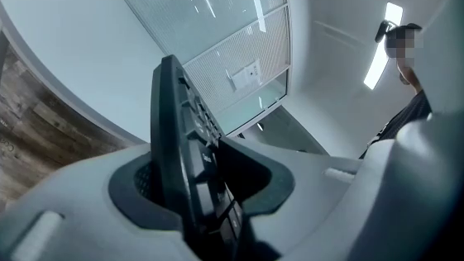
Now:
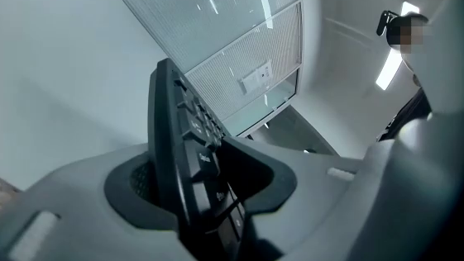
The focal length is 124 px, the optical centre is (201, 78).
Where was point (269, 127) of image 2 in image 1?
[262, 127]
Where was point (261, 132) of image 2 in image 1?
[253, 131]
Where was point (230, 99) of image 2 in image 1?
[220, 95]
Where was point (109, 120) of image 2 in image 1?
[116, 73]
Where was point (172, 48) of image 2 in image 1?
[167, 44]
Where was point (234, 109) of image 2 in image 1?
[225, 105]
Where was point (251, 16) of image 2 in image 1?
[243, 16]
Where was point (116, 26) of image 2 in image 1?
[122, 20]
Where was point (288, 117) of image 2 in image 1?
[279, 117]
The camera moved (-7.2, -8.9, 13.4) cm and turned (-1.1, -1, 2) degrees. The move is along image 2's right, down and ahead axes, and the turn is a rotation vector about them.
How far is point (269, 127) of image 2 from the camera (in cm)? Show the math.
Same point in image 1: (262, 127)
Lens distortion: too large to triangulate
Estimated depth ≈ 339.8 cm
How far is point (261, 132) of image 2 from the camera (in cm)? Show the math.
Same point in image 1: (253, 131)
Lens distortion: too large to triangulate
Estimated depth ≈ 349.4 cm
